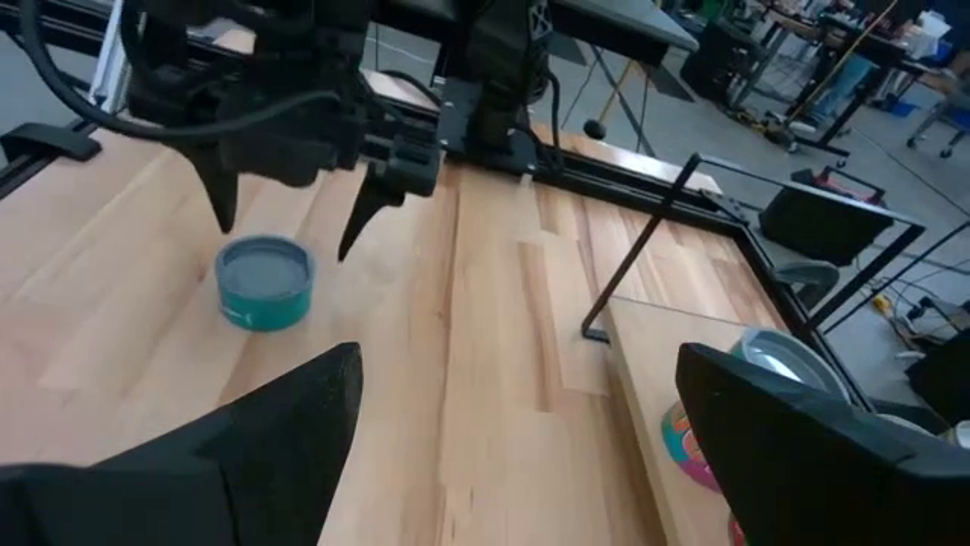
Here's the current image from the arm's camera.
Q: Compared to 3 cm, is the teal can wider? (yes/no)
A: yes
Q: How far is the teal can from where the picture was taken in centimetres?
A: about 35 cm
